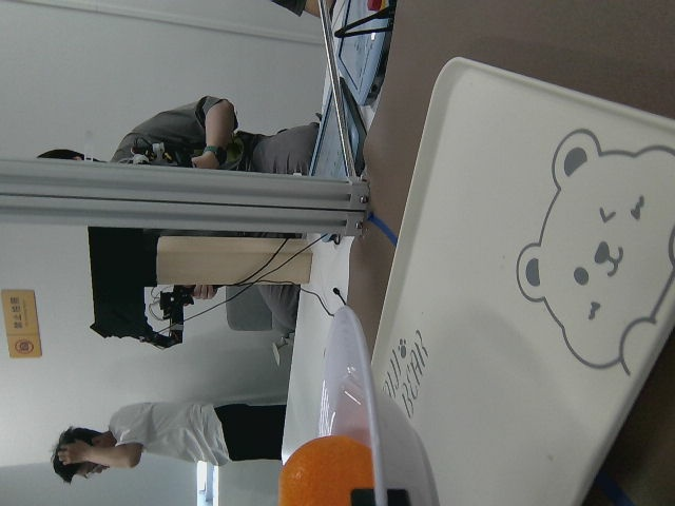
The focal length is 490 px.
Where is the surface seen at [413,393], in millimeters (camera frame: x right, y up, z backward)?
(72, -135, -460)

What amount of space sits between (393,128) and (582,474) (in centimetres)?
37.4

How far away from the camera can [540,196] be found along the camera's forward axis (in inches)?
11.74

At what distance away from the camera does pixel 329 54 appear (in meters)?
0.919

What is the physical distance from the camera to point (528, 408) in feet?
0.992

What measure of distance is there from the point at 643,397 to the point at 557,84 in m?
0.180

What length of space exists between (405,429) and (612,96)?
20.0 cm

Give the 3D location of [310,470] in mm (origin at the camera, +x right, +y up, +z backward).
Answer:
(-11, -88, -195)

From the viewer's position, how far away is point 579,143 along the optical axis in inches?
10.57

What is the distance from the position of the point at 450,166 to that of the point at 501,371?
0.557 ft

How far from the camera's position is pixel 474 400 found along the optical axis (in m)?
0.362

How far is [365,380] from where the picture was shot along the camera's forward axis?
7.60 inches

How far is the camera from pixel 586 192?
10.33 inches

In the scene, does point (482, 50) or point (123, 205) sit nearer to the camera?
point (482, 50)

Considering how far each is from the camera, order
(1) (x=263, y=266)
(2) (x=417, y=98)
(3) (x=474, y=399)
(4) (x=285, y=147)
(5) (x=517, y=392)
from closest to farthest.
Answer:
(5) (x=517, y=392) → (3) (x=474, y=399) → (2) (x=417, y=98) → (1) (x=263, y=266) → (4) (x=285, y=147)

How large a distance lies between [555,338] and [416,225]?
0.654 feet

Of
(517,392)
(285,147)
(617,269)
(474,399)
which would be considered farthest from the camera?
(285,147)

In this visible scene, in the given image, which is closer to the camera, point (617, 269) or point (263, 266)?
point (617, 269)

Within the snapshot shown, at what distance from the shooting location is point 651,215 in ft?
0.735

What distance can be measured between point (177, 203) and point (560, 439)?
416 millimetres

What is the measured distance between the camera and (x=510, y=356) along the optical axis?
321mm

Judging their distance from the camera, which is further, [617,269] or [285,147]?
[285,147]

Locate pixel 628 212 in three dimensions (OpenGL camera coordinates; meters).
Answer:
(0.142, 0.019, -0.237)
